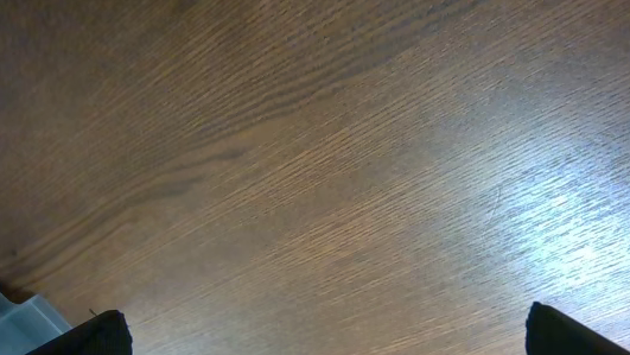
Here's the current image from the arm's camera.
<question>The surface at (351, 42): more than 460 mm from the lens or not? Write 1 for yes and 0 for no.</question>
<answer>0</answer>
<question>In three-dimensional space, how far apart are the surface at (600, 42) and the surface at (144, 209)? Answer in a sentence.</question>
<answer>It's about 297 mm.</answer>
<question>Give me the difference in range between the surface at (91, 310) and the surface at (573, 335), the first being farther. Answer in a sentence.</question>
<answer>Depth difference is 235 mm.</answer>
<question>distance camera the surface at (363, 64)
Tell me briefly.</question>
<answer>Somewhere near 224 mm.</answer>
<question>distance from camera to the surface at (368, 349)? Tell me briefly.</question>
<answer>294 mm or so.</answer>
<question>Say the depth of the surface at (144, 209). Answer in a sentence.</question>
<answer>Its depth is about 273 mm.</answer>
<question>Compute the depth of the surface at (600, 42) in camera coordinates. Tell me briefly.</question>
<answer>Estimated at 207 mm.</answer>
